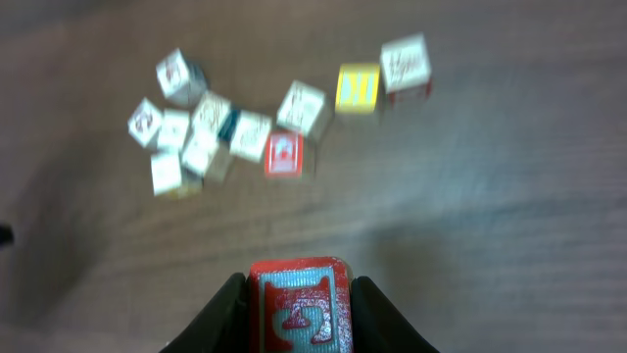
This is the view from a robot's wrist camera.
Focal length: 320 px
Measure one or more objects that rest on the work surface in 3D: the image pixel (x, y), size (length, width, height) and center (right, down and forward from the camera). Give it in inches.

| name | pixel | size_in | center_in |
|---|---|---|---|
| red cube block | [288, 155] | [1.3, 1.3, 1.2] | [-0.6, -0.5, 9.8] |
| white cube block | [304, 110] | [1.4, 1.4, 1.2] | [-0.1, -1.9, 9.9] |
| white cube block | [252, 131] | [2.1, 1.4, 1.2] | [-1.8, -1.4, 10.4] |
| white cube block | [203, 155] | [1.4, 1.2, 1.2] | [-3.5, -0.7, 10.8] |
| white cube block | [212, 112] | [2.1, 1.3, 1.2] | [-3.5, -2.2, 11.1] |
| white cube block | [175, 125] | [2.7, 1.4, 1.2] | [-4.9, -1.9, 11.5] |

